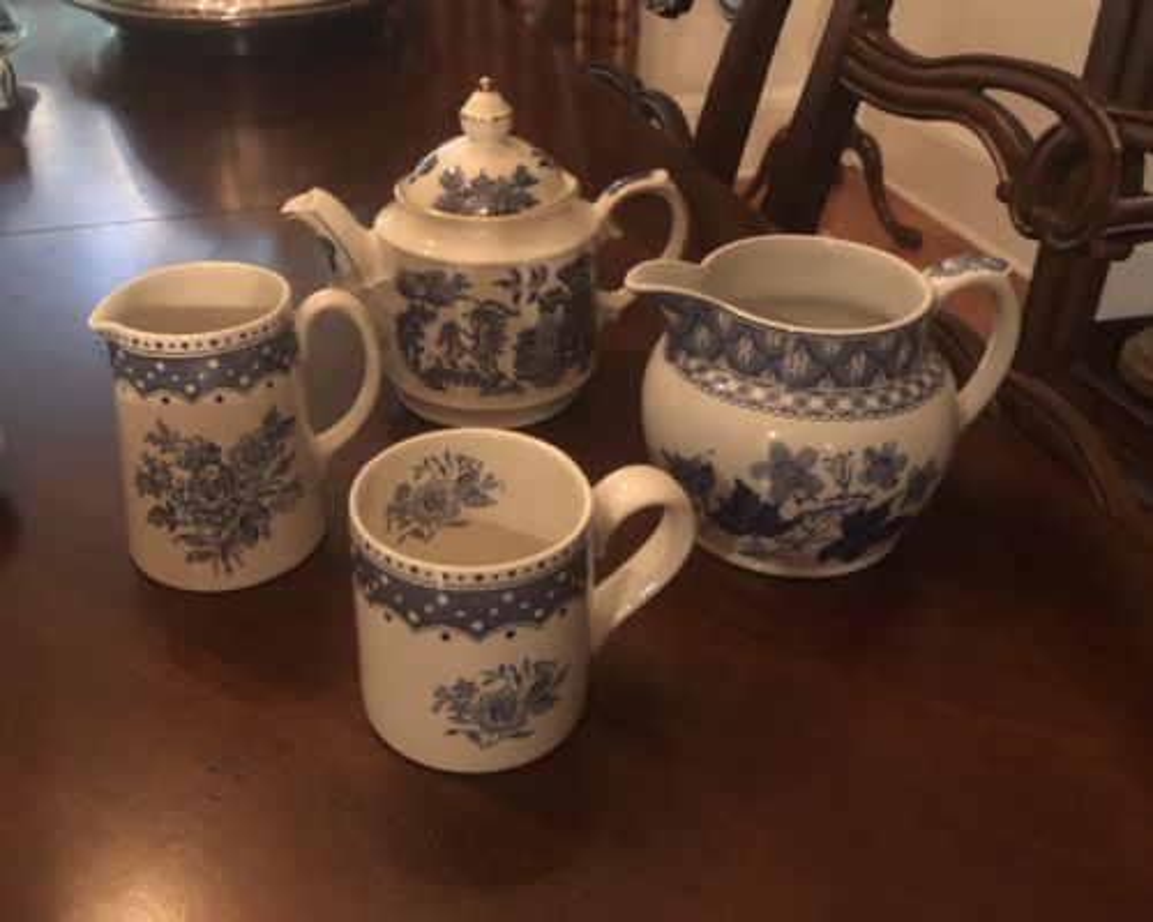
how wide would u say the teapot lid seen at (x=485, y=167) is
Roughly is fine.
It's about 0.07 m across.
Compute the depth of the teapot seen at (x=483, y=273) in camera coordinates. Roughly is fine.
I'd say 0.94 m.
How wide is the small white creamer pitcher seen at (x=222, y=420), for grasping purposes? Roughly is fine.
Around 0.10 m, I'd say.
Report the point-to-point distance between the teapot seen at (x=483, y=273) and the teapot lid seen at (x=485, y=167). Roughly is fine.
Roughly 0.05 m.
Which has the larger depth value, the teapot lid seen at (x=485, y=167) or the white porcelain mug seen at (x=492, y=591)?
The teapot lid is more distant.
